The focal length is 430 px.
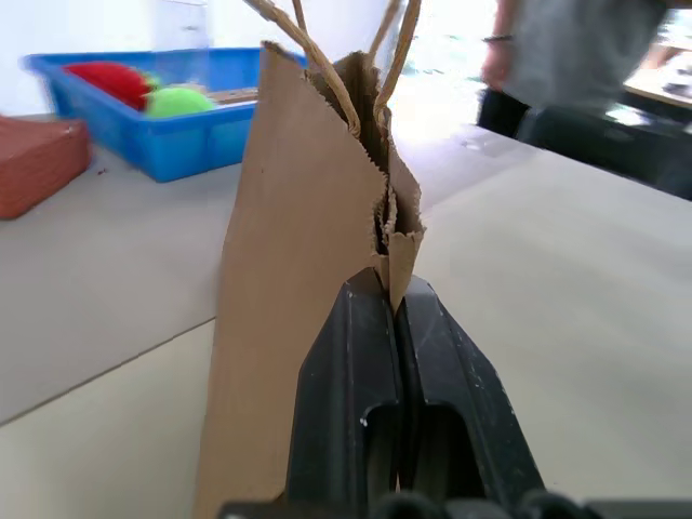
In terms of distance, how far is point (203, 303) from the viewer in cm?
25.7

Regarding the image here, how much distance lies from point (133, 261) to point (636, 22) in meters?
1.195

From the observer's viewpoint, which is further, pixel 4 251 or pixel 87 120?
pixel 87 120

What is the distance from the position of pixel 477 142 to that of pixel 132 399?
59.8 cm

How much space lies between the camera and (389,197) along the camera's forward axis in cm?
8.4

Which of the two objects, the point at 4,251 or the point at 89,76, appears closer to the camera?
the point at 4,251

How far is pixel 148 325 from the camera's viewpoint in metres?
0.236

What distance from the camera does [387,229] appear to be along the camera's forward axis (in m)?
0.081

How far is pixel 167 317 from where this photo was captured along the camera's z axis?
244 mm

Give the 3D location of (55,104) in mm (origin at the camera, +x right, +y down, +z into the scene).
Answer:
(-297, -160, 426)

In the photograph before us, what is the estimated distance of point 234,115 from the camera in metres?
0.394

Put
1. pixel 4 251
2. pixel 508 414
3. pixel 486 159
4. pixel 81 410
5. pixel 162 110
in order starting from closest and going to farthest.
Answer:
pixel 508 414 → pixel 81 410 → pixel 4 251 → pixel 162 110 → pixel 486 159

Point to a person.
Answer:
(562, 55)

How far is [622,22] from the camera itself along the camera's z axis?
0.975 meters

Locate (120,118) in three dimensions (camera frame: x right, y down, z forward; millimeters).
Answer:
(-192, -121, 355)

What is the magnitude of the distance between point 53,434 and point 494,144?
65.2 centimetres

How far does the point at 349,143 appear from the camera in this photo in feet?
0.324

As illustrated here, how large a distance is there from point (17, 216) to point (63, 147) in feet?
0.228
